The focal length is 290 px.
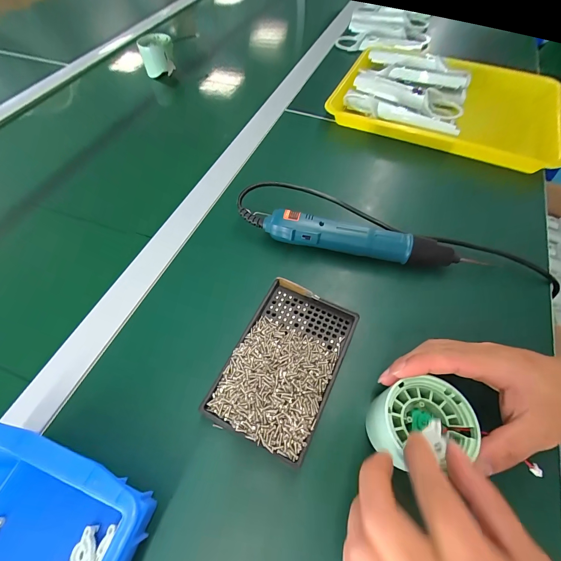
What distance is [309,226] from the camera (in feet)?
1.036

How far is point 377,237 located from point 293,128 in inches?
10.31

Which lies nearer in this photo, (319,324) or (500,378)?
(500,378)

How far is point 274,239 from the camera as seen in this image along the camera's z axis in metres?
0.334

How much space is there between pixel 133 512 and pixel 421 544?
15.7 cm

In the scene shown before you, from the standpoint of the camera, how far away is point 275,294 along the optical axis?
29.4 centimetres

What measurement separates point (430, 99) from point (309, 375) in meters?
0.426

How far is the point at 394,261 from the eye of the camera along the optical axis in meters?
0.313

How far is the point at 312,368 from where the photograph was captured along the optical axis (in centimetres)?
24.5

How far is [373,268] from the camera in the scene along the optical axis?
1.071ft

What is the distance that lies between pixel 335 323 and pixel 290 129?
32.7 cm

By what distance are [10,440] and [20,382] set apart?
623 mm

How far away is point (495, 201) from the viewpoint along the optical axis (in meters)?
0.421

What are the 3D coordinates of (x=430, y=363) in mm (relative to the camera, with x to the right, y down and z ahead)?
(108, 60, 208)

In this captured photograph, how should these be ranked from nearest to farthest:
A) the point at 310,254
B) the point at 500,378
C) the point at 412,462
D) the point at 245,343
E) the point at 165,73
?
1. the point at 412,462
2. the point at 500,378
3. the point at 245,343
4. the point at 310,254
5. the point at 165,73

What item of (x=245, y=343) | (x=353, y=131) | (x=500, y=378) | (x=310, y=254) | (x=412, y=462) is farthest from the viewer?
(x=353, y=131)

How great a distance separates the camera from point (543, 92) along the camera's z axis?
445 mm

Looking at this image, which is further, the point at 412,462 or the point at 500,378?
the point at 500,378

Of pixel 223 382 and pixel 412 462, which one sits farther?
pixel 223 382

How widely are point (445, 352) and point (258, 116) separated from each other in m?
0.375

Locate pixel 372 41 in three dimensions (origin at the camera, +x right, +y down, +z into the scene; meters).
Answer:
(0.157, -0.409, 0.494)

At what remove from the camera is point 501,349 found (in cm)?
21.9

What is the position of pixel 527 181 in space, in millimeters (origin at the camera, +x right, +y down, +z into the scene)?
(345, -137, 403)
